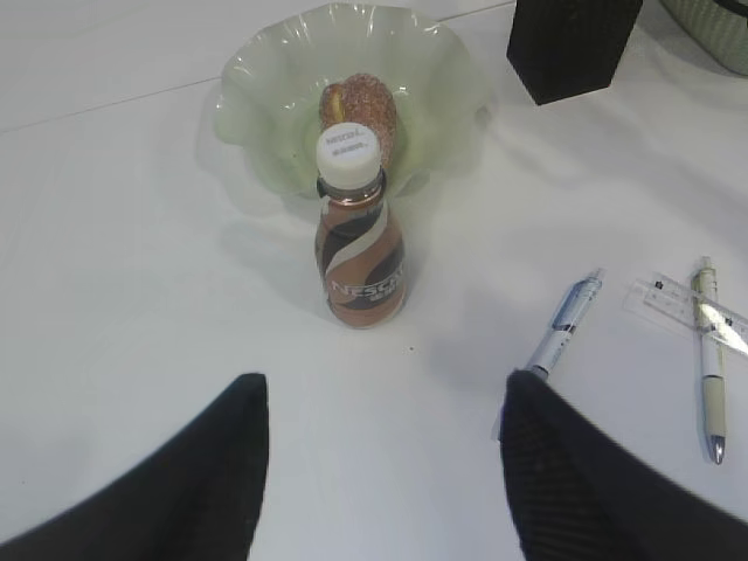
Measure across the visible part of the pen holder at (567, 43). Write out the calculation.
Real span ≈ 9.8 cm
Edges: (507, 52), (622, 52)
Apparent span = 622 - 507 = 115 px
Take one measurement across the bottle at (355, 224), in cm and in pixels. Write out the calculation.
Real span ≈ 4.7 cm
Edges: (319, 226), (397, 223)
Apparent span = sqrt((397 - 319)^2 + (226 - 223)^2) = 78 px
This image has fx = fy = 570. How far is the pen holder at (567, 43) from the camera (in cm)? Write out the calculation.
Distance = focal length * real span / apparent span = 570 * 9.8 / 115 = 48.6 cm
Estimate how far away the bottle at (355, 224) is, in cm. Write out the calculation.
Distance = focal length * real span / apparent span = 570 * 4.7 / 78 = 34.3 cm
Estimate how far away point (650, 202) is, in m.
0.453
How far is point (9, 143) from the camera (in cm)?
51.5
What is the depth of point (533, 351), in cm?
39.4
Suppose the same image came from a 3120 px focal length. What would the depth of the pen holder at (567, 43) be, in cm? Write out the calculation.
Distance = focal length * real span / apparent span = 3120 * 9.8 / 115 = 265.9 cm
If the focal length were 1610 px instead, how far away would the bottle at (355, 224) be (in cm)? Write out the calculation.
Distance = focal length * real span / apparent span = 1610 * 4.7 / 78 = 97.0 cm
